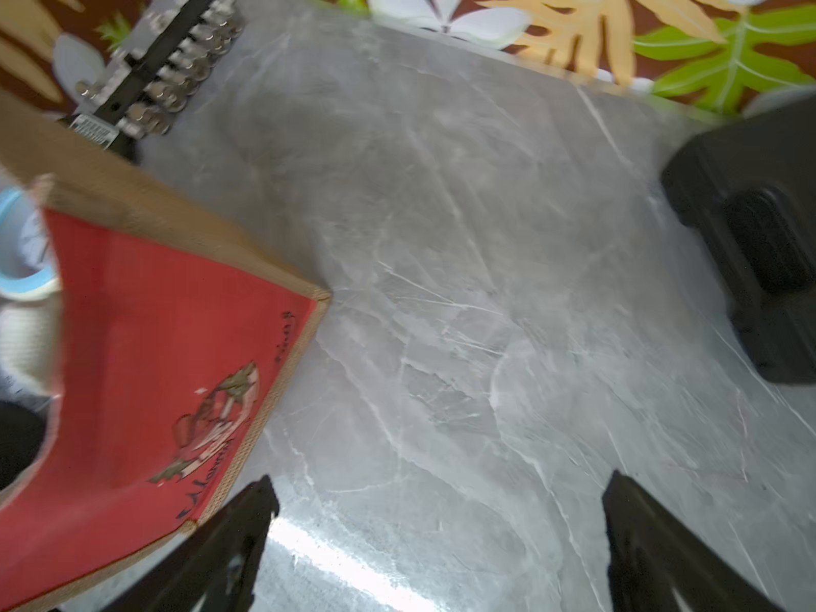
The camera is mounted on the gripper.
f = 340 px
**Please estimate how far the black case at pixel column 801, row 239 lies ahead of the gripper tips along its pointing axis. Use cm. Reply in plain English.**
The remaining forward travel before the fingers are even with the black case at pixel column 801, row 239 is 23.2 cm.

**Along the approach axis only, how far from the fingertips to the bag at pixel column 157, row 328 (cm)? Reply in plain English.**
Ignoring sideways offset, the bag at pixel column 157, row 328 is ahead of the fingertips along the gripper's axis by 10.0 cm.

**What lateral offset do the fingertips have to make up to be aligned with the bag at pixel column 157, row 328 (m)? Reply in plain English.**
Compared with the fingertips, the bag at pixel column 157, row 328 sits off to the side by 0.153 m to the left.

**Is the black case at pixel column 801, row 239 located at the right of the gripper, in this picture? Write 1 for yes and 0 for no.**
1

